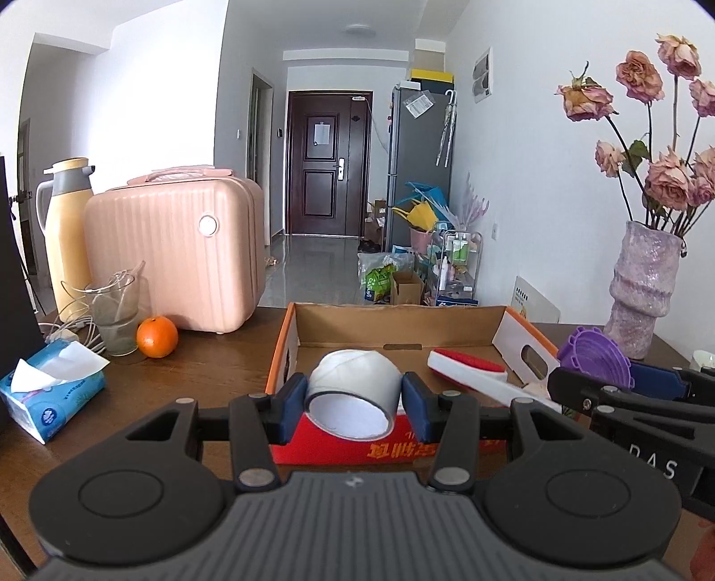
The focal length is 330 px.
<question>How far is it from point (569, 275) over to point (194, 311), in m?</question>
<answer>approx 1.165 metres</answer>
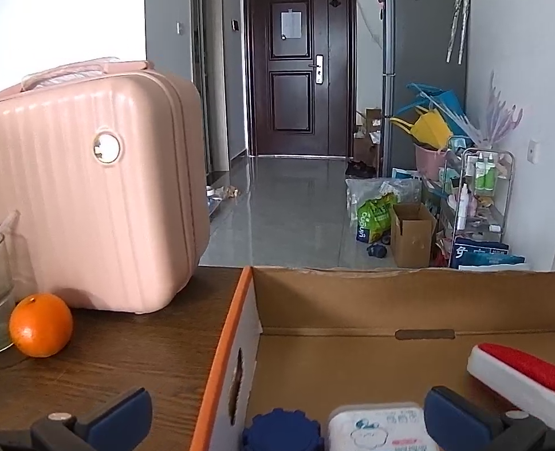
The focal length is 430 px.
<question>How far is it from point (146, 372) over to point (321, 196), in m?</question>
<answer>approx 3.109 metres</answer>
